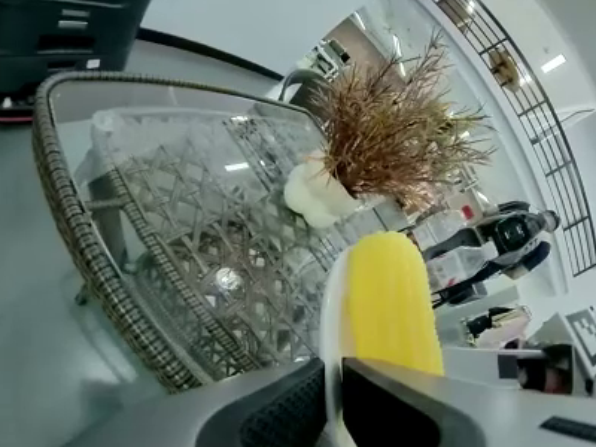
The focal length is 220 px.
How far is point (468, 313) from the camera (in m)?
5.33
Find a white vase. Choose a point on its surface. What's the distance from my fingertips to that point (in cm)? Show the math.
Where the fingertips would meet: pixel (345, 354), depth ≈ 11.0 cm
White vase: pixel (315, 194), depth ≈ 29.1 cm
Forward = object depth − fingertip depth = 29.1 − 11.0 = 18.1 cm
Right of the fingertips ≈ -2.8 cm
Down from the fingertips ≈ -12.8 cm
Distance = √(forward² + right² + down²) = √(18.1² + (-2.8)² + (-12.8)²) = 22.3 cm
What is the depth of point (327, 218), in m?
0.33
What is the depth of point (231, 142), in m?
0.29
